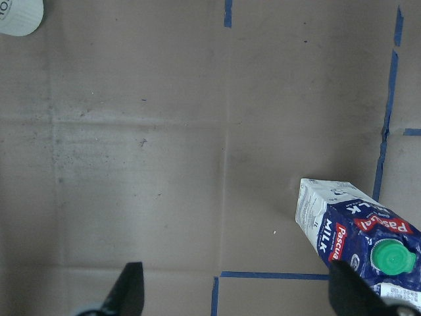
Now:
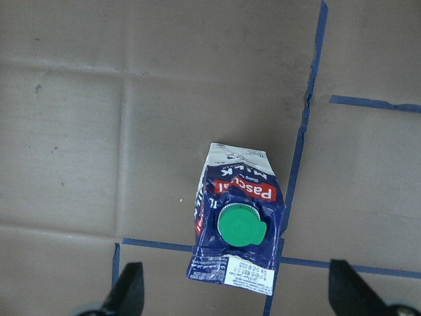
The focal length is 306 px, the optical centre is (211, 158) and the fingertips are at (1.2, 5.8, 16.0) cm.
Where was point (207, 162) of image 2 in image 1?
[321, 199]
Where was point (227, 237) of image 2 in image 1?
[384, 269]
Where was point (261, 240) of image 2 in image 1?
[412, 268]
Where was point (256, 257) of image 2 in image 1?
[406, 282]
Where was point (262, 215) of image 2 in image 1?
[407, 247]
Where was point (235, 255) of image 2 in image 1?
[388, 282]
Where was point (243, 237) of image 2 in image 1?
[398, 267]
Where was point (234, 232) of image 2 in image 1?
[390, 264]
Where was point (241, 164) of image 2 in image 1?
[360, 201]
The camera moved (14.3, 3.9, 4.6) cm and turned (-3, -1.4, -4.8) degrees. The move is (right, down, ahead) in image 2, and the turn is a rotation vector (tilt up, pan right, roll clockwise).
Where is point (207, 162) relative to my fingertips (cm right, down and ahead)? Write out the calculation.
In image 1: (321, 199)
Lens distortion: small
Corrected for the turn = (321, 199) rotated by (3, 1.4, 4.8) degrees = (326, 192)
Parallax in x = 326 - 207 = 119 px
Pixels from centre = 326 - 211 = 115 px
Depth = (focal length * move right - pixels from centre * move ahead) / parallax = (306 * 14.3 - 115 * 4.6) / 119 = (4375.8 - 529) / 119 = 3846.8 / 119 = 32.3 cm
Right of the camera = (x - centre x) * depth / focal length = (207 - 211) * 32.3 / 306 = -0.4 cm
Down from the camera = (y - centre y) * depth / focal length = (162 - 158) * 32.3 / 306 = 0.4 cm
From the fingertips = (right, down, depth) - fingertips = (-0.4, 0.4, 32.3) - (1.2, 5.8, 16.0) = (-1.6, -5.4, 16.3) cm
Would the fingertips close on that exact spot? no
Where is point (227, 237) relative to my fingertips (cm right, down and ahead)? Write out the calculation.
In image 1: (384, 269)
Lens distortion: small
Corrected for the turn = (384, 269) rotated by (3, 1.4, 4.8) degrees = (381, 267)
Parallax in x = 381 - 227 = 154 px
Pixels from centre = 381 - 211 = 170 px
Depth = (focal length * move right - pixels from centre * move ahead) / parallax = (306 * 14.3 - 170 * 4.6) / 154 = (4375.8 - 782) / 154 = 3593.8 / 154 = 23.3 cm
Right of the camera = (x - centre x) * depth / focal length = (227 - 211) * 23.3 / 306 = 1.2 cm
Down from the camera = (y - centre y) * depth / focal length = (237 - 158) * 23.3 / 306 = 6.0 cm
From the fingertips = (right, down, depth) - fingertips = (1.2, 6.0, 23.3) - (1.2, 5.8, 16.0) = (0.0, 0.2, 7.3) cm
Would the fingertips close on that exact spot? no
